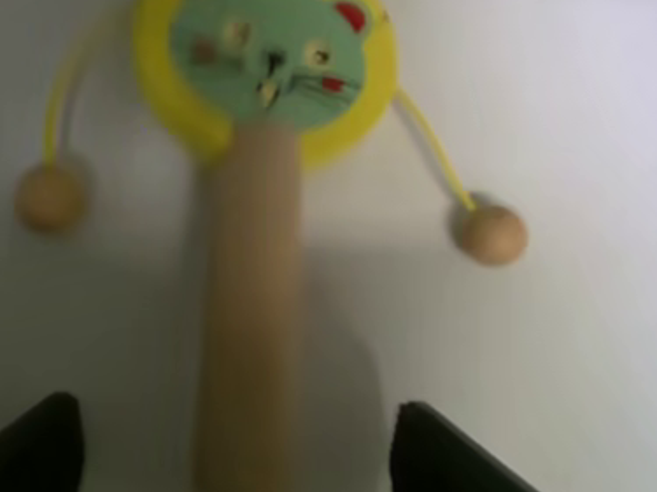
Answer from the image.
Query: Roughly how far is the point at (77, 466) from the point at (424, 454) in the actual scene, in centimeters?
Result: 6
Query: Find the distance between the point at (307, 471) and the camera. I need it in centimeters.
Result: 11
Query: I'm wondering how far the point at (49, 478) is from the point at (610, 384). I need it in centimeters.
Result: 11
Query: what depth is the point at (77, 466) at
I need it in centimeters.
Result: 9
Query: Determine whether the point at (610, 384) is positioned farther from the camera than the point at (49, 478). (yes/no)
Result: yes
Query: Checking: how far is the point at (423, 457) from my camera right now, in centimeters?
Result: 9
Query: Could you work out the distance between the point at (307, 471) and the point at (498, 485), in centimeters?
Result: 5
